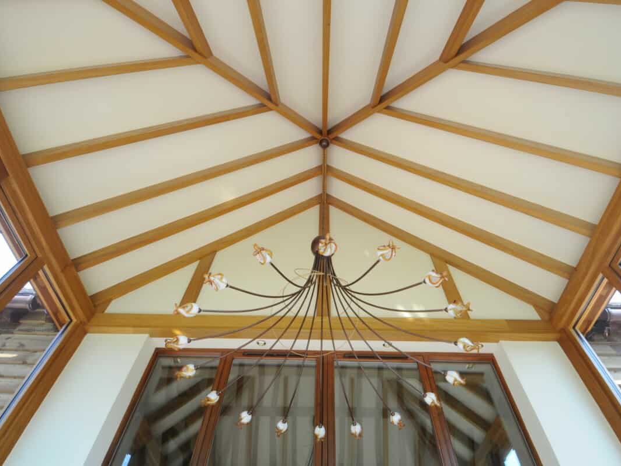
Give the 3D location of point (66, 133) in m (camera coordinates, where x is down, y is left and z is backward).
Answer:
(-0.76, 1.86, -2.83)

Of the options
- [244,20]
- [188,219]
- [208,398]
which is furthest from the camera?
[188,219]

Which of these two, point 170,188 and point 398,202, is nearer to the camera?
point 170,188

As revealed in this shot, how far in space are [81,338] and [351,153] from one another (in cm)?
336

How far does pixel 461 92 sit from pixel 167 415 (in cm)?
379

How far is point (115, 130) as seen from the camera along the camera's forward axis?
2.99 m

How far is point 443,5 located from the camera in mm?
2531

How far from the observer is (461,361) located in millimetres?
3663

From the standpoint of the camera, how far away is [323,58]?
2.95 metres

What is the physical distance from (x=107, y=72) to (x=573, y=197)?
378 cm

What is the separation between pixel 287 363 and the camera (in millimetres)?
3660

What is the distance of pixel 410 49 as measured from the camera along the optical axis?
9.45ft

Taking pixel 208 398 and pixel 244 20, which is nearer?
pixel 208 398

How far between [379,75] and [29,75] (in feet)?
8.35

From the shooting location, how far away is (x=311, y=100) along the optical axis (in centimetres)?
358

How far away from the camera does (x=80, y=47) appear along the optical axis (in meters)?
2.54

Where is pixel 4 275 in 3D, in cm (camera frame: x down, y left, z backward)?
(32, 232, -284)

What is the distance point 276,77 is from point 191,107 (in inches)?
31.5

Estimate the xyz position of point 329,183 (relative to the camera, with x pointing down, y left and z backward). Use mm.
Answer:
(-667, -267, -4923)

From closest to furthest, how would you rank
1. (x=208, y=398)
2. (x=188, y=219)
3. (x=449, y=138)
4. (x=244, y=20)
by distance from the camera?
(x=208, y=398) → (x=244, y=20) → (x=449, y=138) → (x=188, y=219)

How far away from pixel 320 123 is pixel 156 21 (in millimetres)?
1784

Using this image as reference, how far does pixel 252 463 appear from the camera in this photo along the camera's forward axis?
3.01 m
